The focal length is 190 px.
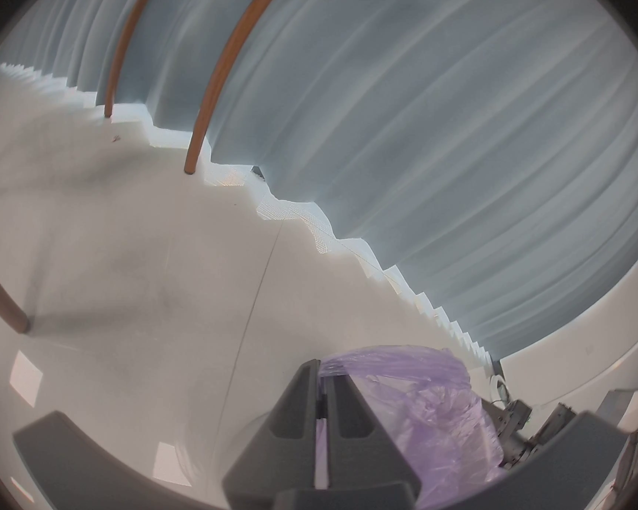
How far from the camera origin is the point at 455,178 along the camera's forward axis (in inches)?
17.75

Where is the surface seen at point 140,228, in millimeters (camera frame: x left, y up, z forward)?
(293, 48, 242)

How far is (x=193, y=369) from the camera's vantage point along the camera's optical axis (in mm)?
195

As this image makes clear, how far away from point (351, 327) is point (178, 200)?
45.7 centimetres

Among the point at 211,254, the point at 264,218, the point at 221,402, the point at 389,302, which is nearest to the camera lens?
the point at 221,402

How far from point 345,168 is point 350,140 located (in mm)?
84

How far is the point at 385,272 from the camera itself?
0.693 metres

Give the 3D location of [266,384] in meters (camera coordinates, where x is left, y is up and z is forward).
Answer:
(0.077, -0.189, 0.240)

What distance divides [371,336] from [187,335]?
0.402 metres

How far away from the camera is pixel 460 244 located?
559mm

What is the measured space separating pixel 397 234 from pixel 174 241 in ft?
1.872

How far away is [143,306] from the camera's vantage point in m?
0.195

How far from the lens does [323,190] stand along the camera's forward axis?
52.7 cm

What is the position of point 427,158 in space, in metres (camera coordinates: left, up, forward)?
(-0.254, 0.228, 0.391)

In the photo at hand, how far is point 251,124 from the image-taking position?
381 mm

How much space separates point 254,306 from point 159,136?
51.5cm

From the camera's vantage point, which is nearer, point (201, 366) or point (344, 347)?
point (201, 366)

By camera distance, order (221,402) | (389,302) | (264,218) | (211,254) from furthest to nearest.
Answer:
(389,302), (264,218), (211,254), (221,402)

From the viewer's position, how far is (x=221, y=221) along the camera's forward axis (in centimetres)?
35.8

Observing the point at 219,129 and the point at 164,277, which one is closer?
the point at 164,277

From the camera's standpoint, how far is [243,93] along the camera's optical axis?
1.042ft

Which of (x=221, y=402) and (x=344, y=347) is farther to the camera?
(x=344, y=347)

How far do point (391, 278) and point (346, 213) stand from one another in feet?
1.117
